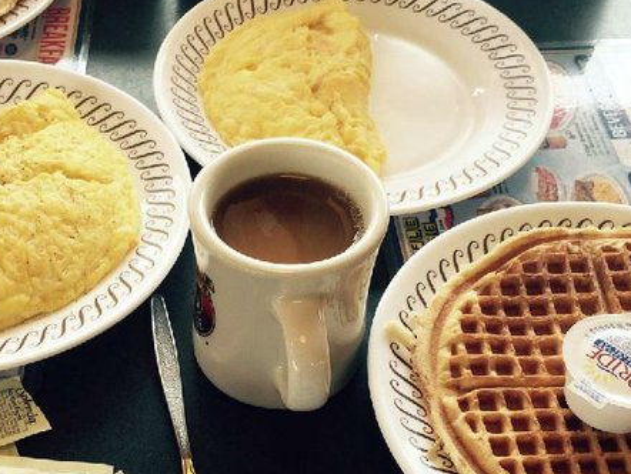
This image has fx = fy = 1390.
Query: I'd like to know the width of the white ceramic mug at [274, 299]. (Unit: m) No need to be exact.
Result: 0.07 m
Query: I need the length of the white ceramic mug at [274, 299]. (Unit: m) No need to be exact.
Result: 0.11 m
Query: How far does the camera sit from the white ceramic mug at [274, 299], in m? No need to be exact.
Result: 0.56 m
